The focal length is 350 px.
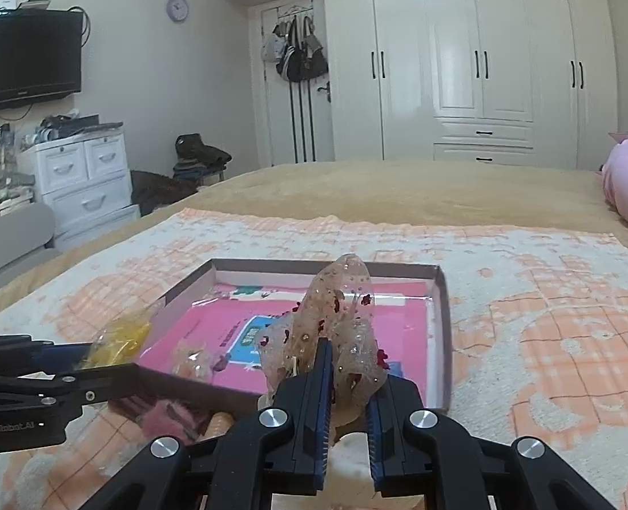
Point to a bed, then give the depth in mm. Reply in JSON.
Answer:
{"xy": [606, 356], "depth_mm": 235}

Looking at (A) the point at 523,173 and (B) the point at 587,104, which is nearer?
(A) the point at 523,173

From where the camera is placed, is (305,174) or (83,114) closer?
(305,174)

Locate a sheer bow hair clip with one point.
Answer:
(333, 334)

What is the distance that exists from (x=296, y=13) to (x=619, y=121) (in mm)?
3040

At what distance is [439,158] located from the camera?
248.5 centimetres

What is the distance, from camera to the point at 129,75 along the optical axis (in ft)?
6.063

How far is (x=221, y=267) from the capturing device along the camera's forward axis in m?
0.469

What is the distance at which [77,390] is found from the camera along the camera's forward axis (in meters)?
0.129

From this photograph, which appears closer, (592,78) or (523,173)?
(523,173)

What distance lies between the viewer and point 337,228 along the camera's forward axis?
2.081 feet

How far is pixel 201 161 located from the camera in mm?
2386

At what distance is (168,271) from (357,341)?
48.8cm

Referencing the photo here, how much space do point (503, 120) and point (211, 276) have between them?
8.331 ft

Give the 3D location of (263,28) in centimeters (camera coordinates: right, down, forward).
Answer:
(-56.6, -230.9, 301.8)

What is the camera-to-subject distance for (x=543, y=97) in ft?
6.587

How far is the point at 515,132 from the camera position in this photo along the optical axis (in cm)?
219.2

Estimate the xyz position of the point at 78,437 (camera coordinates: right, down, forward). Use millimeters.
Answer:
(-201, 147, 213)

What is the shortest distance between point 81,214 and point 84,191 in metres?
0.111
